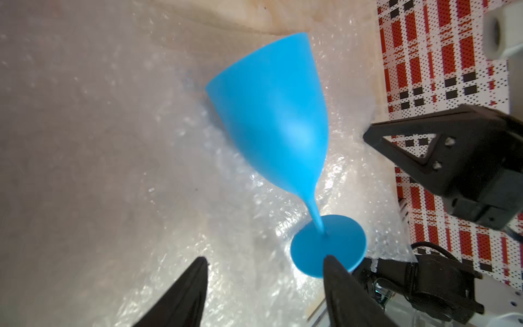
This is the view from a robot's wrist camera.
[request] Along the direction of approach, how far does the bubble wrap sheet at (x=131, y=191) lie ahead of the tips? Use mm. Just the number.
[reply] 49
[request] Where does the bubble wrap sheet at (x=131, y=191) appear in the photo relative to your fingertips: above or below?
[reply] above
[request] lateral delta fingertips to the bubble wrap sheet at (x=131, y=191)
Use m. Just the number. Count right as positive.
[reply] -0.098
